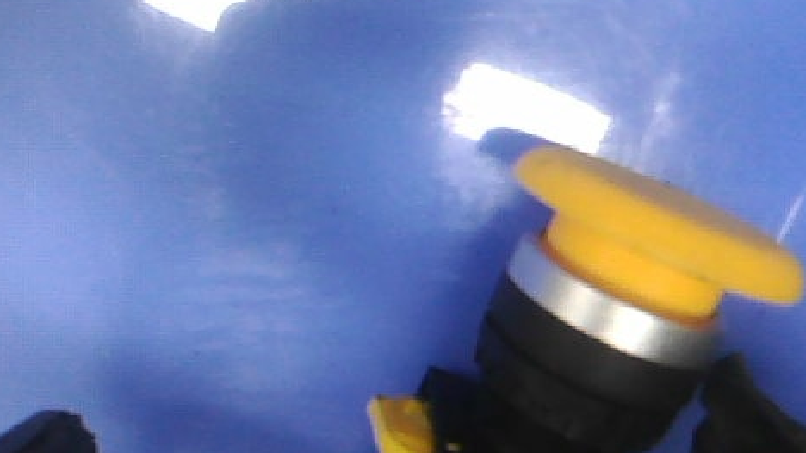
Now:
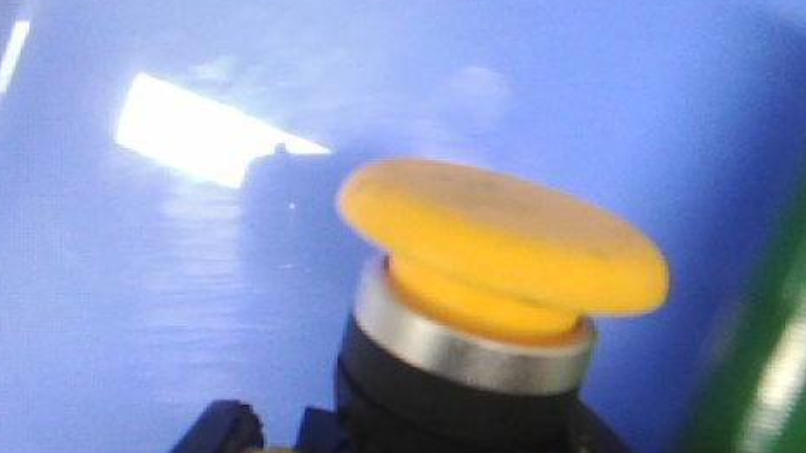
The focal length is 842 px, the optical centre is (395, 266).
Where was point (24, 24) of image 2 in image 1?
out of view
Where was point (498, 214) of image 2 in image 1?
moved
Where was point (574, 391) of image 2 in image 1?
on the gripper
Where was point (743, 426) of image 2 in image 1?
out of view
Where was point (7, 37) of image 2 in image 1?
out of view
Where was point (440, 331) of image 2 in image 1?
moved
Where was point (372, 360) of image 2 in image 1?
on the gripper
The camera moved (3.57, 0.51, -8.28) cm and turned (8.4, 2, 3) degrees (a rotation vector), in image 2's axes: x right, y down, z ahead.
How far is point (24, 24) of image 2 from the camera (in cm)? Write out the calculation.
Same point in image 1: out of view, so can't triangulate
Estimated depth ≈ 20.1 cm
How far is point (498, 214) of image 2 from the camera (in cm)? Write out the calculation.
Same point in image 1: it moved, so can't triangulate
Estimated depth ≈ 11.0 cm
